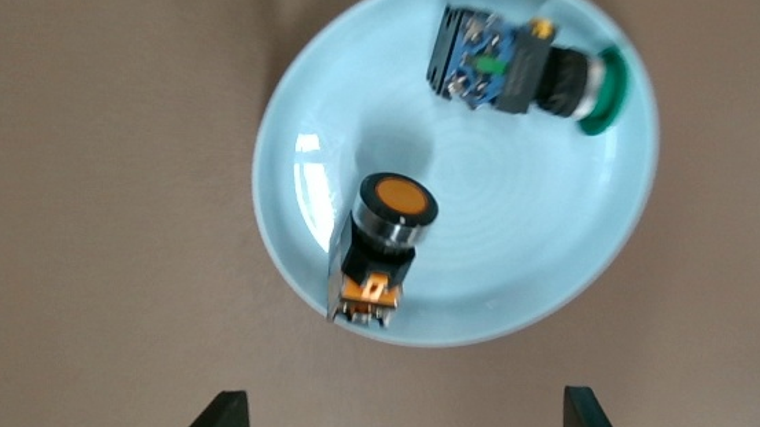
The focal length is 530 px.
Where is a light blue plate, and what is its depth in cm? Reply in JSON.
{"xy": [576, 235], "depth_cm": 28.8}
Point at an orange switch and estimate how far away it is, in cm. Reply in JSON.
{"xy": [380, 240], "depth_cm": 22.2}
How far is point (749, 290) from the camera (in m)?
0.345
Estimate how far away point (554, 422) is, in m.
0.367
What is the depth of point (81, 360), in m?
0.264
